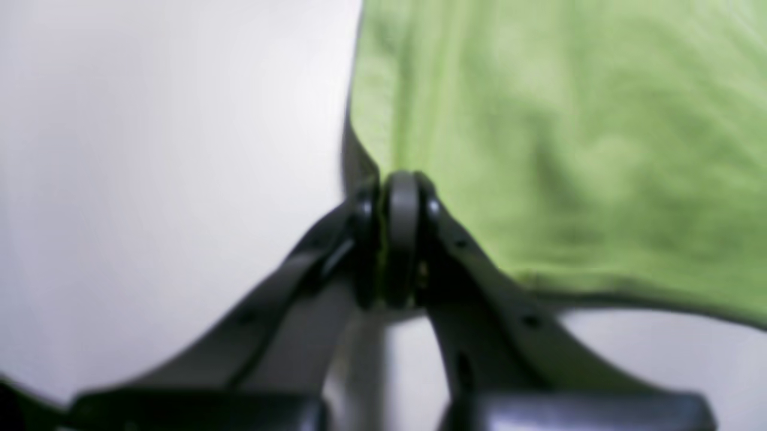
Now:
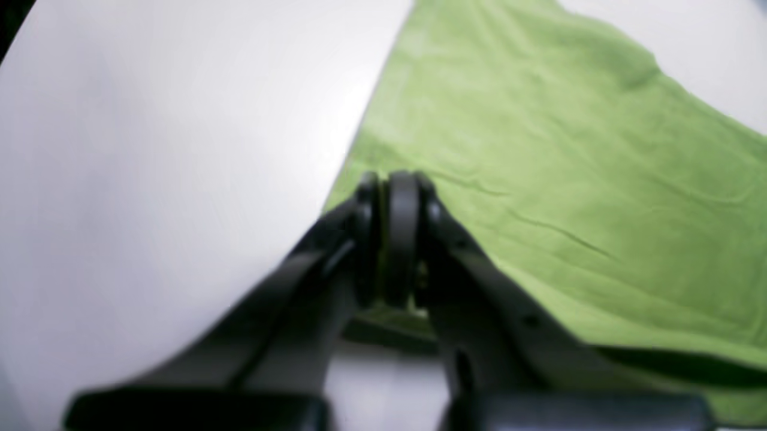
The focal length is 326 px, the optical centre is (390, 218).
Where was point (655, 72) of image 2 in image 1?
out of view
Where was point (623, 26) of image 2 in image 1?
out of view
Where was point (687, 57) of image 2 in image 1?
out of view
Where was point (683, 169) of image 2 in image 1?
out of view
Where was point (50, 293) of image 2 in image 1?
out of view
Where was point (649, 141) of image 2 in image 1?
out of view
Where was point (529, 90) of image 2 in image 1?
out of view
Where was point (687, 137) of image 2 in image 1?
out of view
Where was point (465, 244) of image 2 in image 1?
on the gripper
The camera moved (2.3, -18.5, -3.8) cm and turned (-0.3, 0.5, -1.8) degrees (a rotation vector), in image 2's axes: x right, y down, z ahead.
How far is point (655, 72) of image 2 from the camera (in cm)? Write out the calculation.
Match in image 1: out of view, so can't triangulate
Depth ≈ 25.9 cm
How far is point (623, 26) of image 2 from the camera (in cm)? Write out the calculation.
Match in image 1: out of view, so can't triangulate
Depth ≈ 26.2 cm
